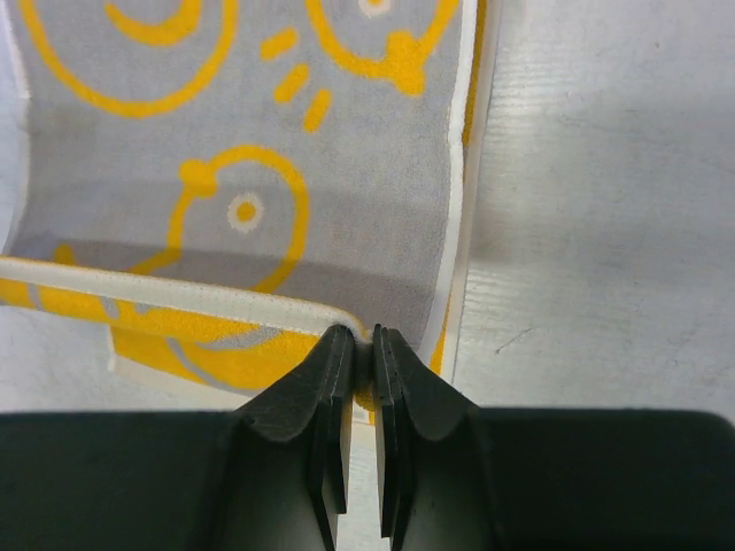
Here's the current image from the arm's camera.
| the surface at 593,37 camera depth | 0.176 metres |
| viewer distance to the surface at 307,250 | 0.219 metres |
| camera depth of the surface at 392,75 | 0.195 metres |
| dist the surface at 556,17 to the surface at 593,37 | 0.016 metres |
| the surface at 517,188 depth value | 0.201 metres |
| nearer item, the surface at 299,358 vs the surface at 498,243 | the surface at 299,358 |
